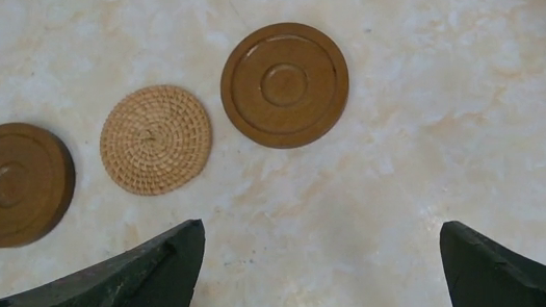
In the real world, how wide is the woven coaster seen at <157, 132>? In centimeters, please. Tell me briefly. 9.9 cm or so.
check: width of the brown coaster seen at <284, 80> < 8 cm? No.
